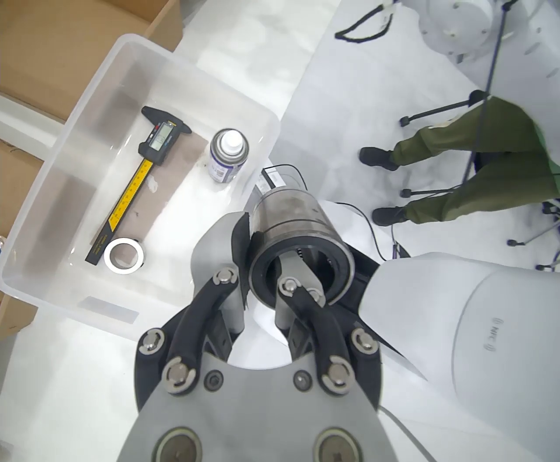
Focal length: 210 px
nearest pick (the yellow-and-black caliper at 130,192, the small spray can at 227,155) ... the small spray can
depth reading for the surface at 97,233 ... 28.2 cm
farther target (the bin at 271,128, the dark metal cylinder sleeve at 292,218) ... the bin
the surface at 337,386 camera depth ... 5.7 cm
